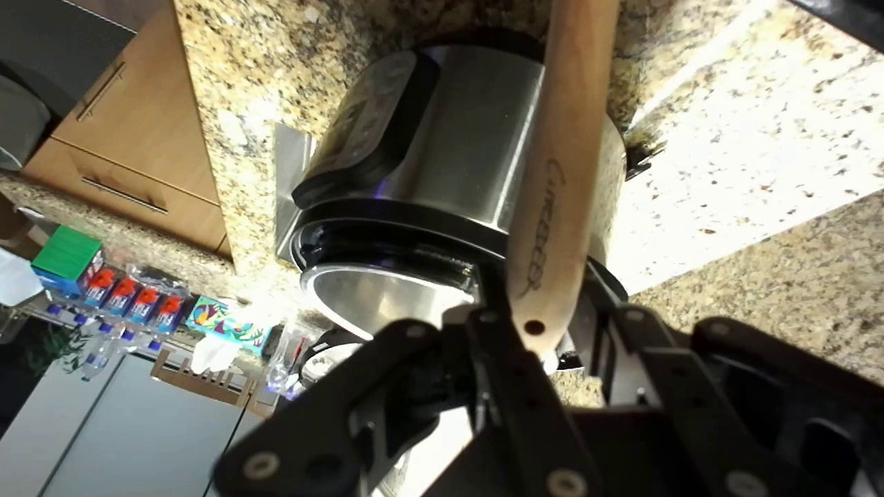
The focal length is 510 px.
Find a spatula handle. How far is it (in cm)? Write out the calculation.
Location: (563, 159)
Opposite edges: (524, 173), (595, 182)
Span in the image = sqrt((595 - 524)^2 + (182 - 173)^2) = 72 px
Actual span ≈ 2.1 cm
Depth = focal length * actual span / span in the image = 510 * 2.1 / 72 = 14.9 cm
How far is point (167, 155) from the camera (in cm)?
128.8
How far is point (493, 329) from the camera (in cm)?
12.2
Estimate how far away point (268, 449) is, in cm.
8.4
